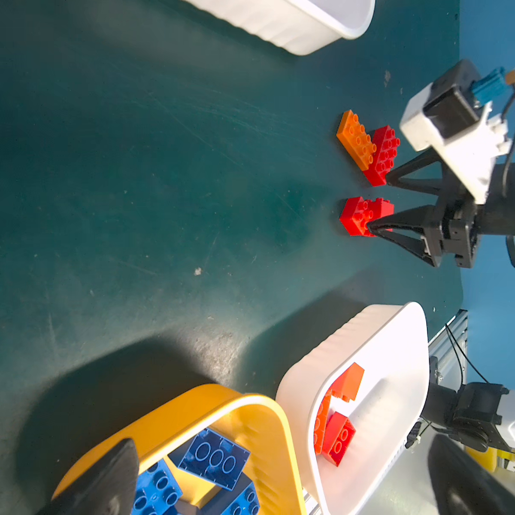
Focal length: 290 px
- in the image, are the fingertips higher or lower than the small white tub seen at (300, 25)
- Lower.
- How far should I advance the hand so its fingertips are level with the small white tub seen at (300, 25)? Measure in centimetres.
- About 22.1 centimetres.
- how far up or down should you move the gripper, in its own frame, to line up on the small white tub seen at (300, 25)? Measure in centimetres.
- 15.2 centimetres up.
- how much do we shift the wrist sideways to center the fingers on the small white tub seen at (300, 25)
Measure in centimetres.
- 1.8 centimetres right.
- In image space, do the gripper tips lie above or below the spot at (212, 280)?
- Below.
